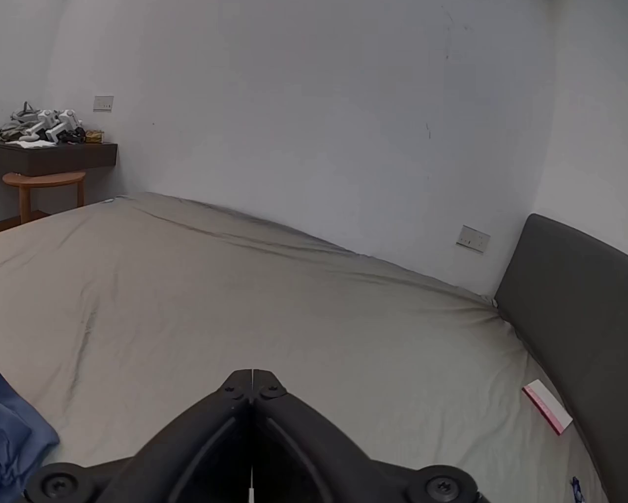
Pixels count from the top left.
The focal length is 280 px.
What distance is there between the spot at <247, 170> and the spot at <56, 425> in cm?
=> 125.5 cm
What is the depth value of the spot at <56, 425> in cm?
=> 21.7 cm
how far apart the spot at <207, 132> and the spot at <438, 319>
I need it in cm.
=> 131.7 cm
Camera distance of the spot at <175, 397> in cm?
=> 36.8 cm
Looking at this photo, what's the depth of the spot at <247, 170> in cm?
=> 129.1 cm
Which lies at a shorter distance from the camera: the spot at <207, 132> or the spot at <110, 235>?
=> the spot at <110, 235>
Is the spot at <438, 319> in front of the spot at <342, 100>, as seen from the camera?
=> yes
